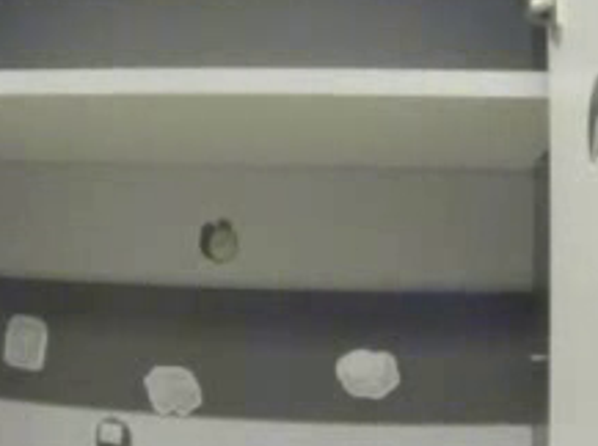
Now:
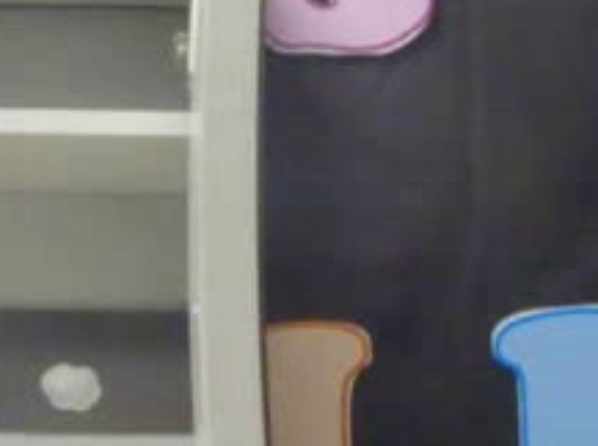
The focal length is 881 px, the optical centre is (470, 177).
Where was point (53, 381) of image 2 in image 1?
[348, 367]
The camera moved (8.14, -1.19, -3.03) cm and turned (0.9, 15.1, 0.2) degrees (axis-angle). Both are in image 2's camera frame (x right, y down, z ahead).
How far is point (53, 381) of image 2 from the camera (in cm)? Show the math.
Match in image 1: (348, 367)
Lens distortion: too large to triangulate
Depth: about 67.7 cm
